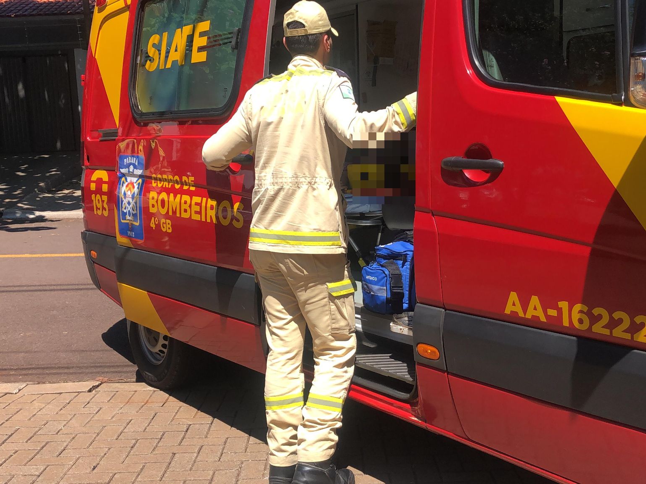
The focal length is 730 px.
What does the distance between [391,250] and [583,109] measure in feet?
5.38

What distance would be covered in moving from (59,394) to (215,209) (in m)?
1.77

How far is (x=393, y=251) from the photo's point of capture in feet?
11.8

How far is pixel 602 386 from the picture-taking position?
82.6 inches

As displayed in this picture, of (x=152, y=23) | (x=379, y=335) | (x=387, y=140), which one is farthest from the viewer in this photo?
(x=152, y=23)

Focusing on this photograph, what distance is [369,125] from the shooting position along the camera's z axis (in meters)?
2.55

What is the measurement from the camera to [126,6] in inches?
167

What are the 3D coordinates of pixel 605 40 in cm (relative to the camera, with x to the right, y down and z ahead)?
(83, -59, 210)

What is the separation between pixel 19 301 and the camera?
679cm

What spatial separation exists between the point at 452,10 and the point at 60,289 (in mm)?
5744

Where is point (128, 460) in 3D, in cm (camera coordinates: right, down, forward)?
(-92, 104, 351)

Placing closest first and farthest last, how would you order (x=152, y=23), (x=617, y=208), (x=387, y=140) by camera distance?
1. (x=617, y=208)
2. (x=387, y=140)
3. (x=152, y=23)

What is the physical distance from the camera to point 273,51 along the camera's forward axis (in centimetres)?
380

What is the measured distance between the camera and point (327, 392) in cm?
292

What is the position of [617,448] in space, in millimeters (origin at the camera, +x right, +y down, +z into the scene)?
(862, 606, 2094)

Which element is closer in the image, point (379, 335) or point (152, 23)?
point (379, 335)

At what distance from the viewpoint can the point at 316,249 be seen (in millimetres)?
2812

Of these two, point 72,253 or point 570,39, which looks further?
point 72,253

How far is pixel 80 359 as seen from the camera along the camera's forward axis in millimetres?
5158

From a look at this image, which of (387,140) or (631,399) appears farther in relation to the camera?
(387,140)

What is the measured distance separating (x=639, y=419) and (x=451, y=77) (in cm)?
121

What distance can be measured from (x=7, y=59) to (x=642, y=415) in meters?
19.7

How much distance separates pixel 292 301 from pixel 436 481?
1043 mm
